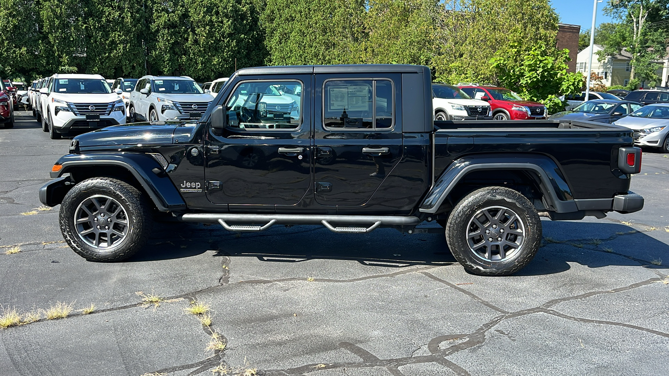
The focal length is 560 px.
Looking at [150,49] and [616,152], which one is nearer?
[616,152]

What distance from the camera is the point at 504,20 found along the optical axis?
26.3 metres

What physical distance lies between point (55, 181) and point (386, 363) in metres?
3.94

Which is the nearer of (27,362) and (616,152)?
(27,362)

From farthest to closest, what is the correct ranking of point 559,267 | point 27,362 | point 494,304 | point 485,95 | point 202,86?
point 202,86 → point 485,95 → point 559,267 → point 494,304 → point 27,362

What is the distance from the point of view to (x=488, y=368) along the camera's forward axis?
3.60 meters

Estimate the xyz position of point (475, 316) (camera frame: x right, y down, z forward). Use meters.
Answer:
(1.10, 1.00, 4.41)

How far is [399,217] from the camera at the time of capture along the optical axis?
5.29 m

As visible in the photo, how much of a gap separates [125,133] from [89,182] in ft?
1.92

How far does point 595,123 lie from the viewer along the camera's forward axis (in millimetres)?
5785

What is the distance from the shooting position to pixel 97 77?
17.0m

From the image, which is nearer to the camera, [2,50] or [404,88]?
[404,88]

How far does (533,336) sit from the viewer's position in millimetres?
4074

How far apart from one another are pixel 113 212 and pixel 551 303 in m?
4.17

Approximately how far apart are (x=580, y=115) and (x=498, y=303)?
15.6 metres

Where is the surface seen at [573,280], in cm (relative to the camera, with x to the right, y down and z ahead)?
(223, 86, 528)

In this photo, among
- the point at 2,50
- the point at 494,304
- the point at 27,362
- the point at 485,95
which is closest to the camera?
the point at 27,362

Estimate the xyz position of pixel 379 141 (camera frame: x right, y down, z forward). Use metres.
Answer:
(0.42, -0.43, 5.21)

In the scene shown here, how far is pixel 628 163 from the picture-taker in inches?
201

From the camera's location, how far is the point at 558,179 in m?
5.12

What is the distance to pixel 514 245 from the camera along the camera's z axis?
526 centimetres

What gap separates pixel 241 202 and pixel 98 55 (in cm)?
3971

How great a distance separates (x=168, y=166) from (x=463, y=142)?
2.80m
